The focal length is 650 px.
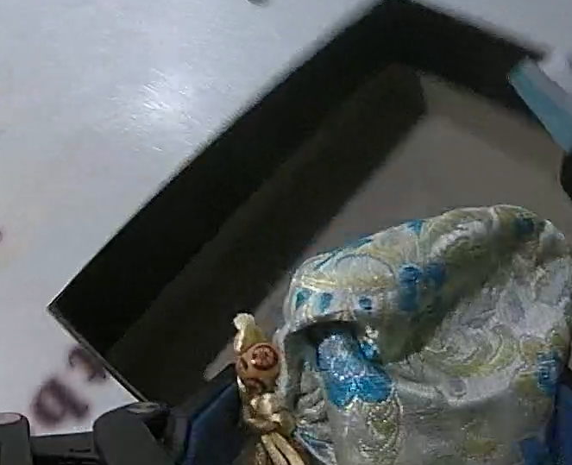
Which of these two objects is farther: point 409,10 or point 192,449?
point 409,10

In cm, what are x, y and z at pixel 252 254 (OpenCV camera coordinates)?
(-1.5, 1.0, 27.7)

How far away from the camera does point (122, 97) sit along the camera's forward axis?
360 millimetres

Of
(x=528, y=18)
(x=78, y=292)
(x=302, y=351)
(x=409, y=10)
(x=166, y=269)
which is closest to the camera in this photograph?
(x=302, y=351)

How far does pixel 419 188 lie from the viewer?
28.9 cm

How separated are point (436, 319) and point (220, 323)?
14.9cm

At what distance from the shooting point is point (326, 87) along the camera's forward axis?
274 millimetres

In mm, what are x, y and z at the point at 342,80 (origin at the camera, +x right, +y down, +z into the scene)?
(24, -68, 281)

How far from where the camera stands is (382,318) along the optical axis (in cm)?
12.2

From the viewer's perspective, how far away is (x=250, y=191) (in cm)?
26.6

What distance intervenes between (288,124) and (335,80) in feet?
0.105

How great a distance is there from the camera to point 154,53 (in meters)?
0.377

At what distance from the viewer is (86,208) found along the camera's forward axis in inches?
12.51

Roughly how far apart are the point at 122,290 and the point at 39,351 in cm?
8.0

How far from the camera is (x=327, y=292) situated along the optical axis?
0.416ft

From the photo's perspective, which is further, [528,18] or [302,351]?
[528,18]

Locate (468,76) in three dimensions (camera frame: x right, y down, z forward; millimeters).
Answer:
(81, -71, 277)

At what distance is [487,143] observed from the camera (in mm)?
297

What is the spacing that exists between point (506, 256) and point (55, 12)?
398mm

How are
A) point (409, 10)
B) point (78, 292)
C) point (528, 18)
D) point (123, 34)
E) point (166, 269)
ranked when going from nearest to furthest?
point (78, 292)
point (166, 269)
point (409, 10)
point (528, 18)
point (123, 34)

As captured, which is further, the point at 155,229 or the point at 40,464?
the point at 155,229

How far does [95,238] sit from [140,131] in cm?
6.9

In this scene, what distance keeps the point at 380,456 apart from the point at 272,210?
0.571ft
